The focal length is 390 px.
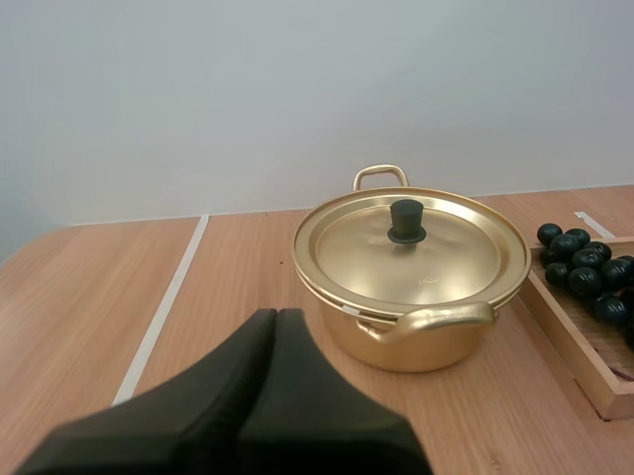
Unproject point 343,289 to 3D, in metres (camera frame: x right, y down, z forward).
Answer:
(0.012, 0.034, 0.251)

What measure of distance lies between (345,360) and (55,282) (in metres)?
0.32

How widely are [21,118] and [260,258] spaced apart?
318 mm

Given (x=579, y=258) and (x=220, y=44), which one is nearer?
(x=579, y=258)

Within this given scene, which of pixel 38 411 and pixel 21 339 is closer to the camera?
pixel 38 411

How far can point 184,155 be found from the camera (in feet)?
1.51

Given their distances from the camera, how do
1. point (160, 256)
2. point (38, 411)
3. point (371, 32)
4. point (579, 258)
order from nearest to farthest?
point (38, 411) < point (579, 258) < point (371, 32) < point (160, 256)

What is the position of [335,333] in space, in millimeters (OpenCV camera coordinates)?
(8, 73, 286)

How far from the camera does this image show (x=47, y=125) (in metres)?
0.44

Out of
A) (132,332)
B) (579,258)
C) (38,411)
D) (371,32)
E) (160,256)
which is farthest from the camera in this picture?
(160,256)

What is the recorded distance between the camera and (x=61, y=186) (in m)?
0.48

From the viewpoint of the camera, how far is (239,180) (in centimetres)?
48.0

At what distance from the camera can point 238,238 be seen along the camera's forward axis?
0.45 m

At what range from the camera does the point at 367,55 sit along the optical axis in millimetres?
406

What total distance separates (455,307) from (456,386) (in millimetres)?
97

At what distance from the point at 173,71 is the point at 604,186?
54.3 cm

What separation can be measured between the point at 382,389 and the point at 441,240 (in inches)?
4.43

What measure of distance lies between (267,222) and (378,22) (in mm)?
253

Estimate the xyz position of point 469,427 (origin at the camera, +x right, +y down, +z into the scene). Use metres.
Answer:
(0.090, 0.119, 0.237)

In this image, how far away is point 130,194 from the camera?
0.49 m

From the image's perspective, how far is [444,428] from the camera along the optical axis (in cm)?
23.7

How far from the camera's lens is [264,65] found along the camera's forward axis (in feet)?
1.34

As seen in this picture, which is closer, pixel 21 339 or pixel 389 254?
pixel 389 254
